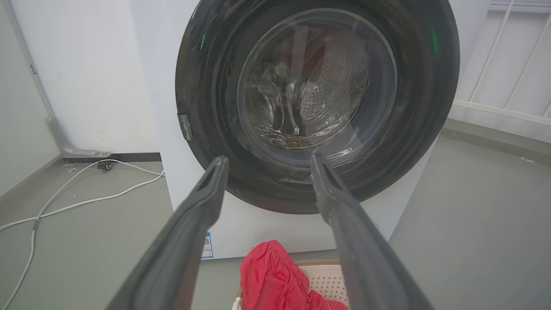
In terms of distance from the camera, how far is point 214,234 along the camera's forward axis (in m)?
0.569

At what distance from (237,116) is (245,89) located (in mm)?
54

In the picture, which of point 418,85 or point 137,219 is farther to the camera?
point 137,219

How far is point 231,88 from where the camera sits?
0.382 meters

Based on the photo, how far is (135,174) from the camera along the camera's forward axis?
3.413ft

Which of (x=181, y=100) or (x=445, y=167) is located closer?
(x=181, y=100)

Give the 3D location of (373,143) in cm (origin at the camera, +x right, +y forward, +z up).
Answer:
(21.4, 46.1, 1.0)

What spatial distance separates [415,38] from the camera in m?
0.349

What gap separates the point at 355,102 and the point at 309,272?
0.404 meters

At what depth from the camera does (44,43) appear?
812 mm

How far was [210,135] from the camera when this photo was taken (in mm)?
396

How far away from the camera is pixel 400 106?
0.417 meters

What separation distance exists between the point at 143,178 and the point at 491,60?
2.127 m

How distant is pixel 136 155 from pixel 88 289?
71.0 cm

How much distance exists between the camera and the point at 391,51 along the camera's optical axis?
0.368 metres

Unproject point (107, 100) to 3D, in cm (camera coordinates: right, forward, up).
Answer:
(-78.4, 96.6, 22.1)

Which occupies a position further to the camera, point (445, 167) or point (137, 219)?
point (445, 167)

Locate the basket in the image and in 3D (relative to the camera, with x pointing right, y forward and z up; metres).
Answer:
(323,281), at (0.113, 0.498, -0.319)
